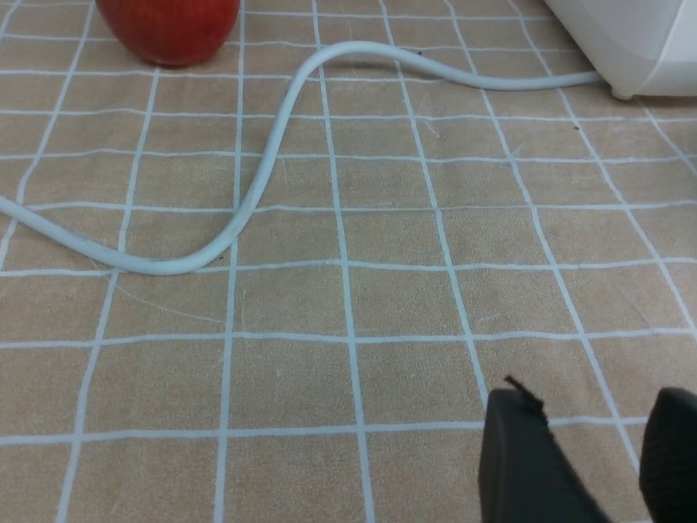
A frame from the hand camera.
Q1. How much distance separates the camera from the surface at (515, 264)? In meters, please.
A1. 0.297

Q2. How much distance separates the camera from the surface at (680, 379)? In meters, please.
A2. 0.262

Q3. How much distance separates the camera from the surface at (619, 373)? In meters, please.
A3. 0.262

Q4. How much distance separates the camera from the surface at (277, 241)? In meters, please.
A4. 0.287

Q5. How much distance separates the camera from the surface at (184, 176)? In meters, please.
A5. 0.309

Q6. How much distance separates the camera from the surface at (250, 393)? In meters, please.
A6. 0.234

